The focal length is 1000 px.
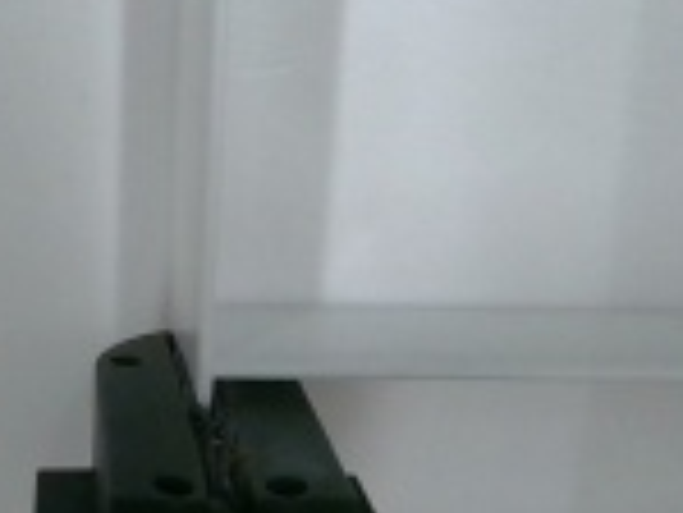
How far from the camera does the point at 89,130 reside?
0.151 meters

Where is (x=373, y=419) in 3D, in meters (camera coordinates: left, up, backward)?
(-0.004, -0.024, -0.153)

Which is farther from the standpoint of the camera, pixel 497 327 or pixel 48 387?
pixel 48 387

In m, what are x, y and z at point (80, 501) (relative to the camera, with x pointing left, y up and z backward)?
(0.024, -0.022, -0.088)

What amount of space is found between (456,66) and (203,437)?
2.88 inches

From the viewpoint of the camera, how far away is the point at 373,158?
0.146 metres

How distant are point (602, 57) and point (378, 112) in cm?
3.3

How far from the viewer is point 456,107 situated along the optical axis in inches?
5.71

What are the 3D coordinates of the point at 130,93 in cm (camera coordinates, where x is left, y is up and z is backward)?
(3.1, 2.4, -14.8)

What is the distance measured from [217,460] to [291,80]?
0.235 ft

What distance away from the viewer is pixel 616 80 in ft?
0.512

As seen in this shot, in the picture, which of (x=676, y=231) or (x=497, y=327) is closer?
(x=497, y=327)

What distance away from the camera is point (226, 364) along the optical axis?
0.362 feet

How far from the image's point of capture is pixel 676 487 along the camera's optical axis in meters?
0.163

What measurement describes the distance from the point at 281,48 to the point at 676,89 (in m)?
0.059

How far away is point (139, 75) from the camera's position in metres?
0.147

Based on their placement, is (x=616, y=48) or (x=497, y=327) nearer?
(x=497, y=327)

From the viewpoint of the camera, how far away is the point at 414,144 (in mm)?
145

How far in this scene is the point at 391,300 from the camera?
0.490 ft

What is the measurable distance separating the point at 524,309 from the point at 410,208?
0.071ft
